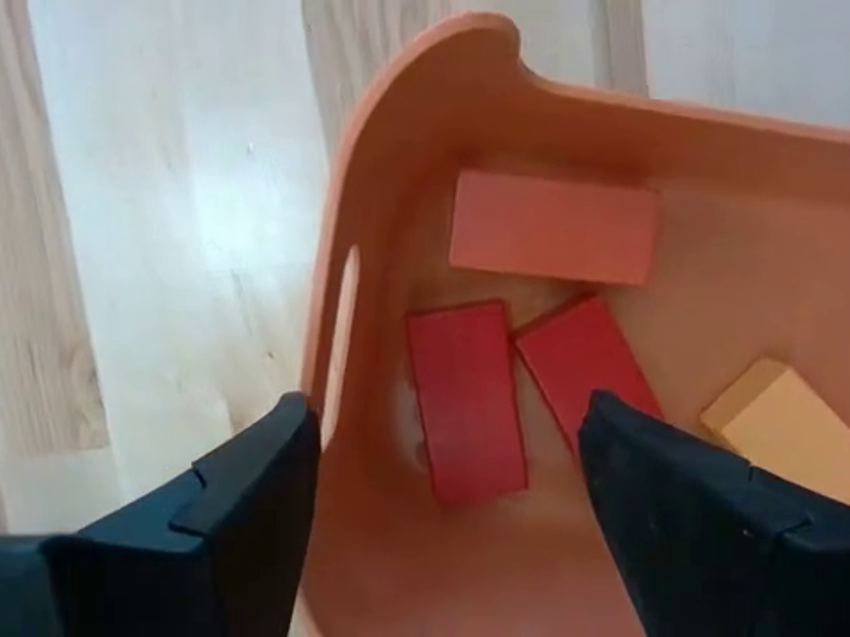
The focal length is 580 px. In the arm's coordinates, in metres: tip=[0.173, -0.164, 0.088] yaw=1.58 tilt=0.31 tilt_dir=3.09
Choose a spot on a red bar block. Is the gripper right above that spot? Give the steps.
Red bar block: pixel (457, 337)
Going straight down, the gripper lands at: (422, 372)
Gap right in the picture ≈ 0.011 m
Gap up in the picture ≈ 0.012 m
Picture right, in the arm's axes = (cos(yaw), sin(yaw)) = (cos(1.58), sin(1.58)) = (-0.009, 1.000)
Picture up, in the arm's axes = (-sin(yaw), cos(yaw)) = (-1.000, -0.009)
Move = gap right · picture right + gap up · picture up = 0.011 · (-0.009, 1.000) + 0.012 · (-1.000, -0.009) = (-0.012, 0.011) m
Target = tip + move = (0.173, -0.164) + (-0.012, 0.011) = (0.161, -0.153) m
Distance to move = √((-0.012)² + 0.011²) = 0.016 m
Lined up (within 0.02 m)? 0.016 < 0.02, so yes
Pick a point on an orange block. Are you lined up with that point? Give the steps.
Orange block: pixel (553, 229)
Going straight down, the gripper lands at: (422, 372)
Gap right in the picture ≈ 0.039 m
Gap up in the picture ≈ 0.046 m
Picture right, in the arm's axes = (cos(yaw), sin(yaw)) = (cos(1.58), sin(1.58)) = (-0.009, 1.000)
Picture up, in the arm's axes = (-sin(yaw), cos(yaw)) = (-1.000, -0.009)
Move = gap right · picture right + gap up · picture up = 0.039 · (-0.009, 1.000) + 0.046 · (-1.000, -0.009) = (-0.046, 0.039) m
Target = tip + move = (0.173, -0.164) + (-0.046, 0.039) = (0.127, -0.125) m
Distance to move = √((-0.046)² + 0.039²) = 0.060 m
Lined up (within 0.02 m)? 0.060 ≥ 0.02, so no
